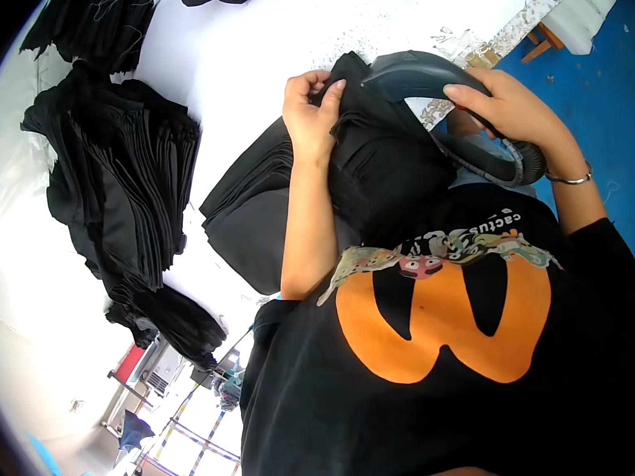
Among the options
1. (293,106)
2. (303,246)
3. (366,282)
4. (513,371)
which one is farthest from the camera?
(303,246)

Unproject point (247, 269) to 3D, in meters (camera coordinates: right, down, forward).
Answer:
(-0.167, 0.075, 0.579)

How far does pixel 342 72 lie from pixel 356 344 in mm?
307

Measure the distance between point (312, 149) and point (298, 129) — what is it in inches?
1.22

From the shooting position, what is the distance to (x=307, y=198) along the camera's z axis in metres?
0.317

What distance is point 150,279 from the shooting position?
1.980 ft

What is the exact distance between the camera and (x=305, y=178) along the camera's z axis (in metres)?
0.312

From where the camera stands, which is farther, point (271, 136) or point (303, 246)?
point (271, 136)

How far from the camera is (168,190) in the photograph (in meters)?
0.495

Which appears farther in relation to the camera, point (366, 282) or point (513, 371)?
point (366, 282)

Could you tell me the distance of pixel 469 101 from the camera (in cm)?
18.6

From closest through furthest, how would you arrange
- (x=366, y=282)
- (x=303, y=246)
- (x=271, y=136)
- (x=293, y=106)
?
(x=366, y=282) < (x=293, y=106) < (x=303, y=246) < (x=271, y=136)

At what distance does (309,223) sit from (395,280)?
0.174m

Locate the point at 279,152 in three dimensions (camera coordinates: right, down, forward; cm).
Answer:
(-6.1, -13.1, 36.9)

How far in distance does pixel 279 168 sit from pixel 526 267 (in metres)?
0.352

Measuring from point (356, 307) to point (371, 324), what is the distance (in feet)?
0.053

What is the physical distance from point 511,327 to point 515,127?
0.189 m

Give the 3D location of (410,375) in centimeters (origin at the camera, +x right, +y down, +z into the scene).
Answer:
(5.8, 8.9, 13.6)

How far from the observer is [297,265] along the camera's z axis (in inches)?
13.22

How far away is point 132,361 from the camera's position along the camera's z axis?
2.756 meters

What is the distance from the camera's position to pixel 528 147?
19.9cm

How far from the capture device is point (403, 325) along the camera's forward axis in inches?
5.73
